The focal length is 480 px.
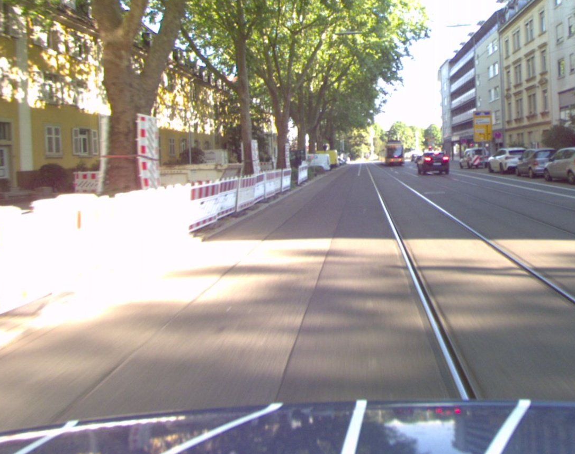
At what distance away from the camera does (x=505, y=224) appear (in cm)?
1049

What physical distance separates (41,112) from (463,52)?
6181cm

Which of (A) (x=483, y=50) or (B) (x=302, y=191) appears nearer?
(B) (x=302, y=191)

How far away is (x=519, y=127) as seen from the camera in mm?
43642

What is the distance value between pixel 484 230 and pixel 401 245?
215 centimetres

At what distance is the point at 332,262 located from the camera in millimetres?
7730

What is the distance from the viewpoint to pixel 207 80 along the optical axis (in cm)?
5807

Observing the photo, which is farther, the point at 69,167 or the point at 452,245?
the point at 69,167

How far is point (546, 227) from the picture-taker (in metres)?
9.58

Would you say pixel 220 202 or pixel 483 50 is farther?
pixel 483 50

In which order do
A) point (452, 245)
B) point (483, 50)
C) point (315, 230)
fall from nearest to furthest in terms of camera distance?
point (452, 245) < point (315, 230) < point (483, 50)

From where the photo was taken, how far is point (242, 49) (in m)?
23.7

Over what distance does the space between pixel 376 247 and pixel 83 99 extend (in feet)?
90.1

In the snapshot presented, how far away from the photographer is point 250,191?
15367 mm

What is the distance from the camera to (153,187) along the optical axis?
41.9ft

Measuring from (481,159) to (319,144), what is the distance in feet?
98.6

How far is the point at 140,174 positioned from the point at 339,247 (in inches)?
229

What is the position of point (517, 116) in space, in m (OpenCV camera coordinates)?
(23.39, -10.96, 44.56)

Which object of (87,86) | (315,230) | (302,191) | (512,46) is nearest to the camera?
(315,230)

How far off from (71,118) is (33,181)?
204 inches

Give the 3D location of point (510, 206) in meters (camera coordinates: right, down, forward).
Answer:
(6.72, -0.58, 13.55)

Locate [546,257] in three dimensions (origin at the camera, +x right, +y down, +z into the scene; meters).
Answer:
(4.06, 0.49, 7.07)

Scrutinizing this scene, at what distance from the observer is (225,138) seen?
61901 mm
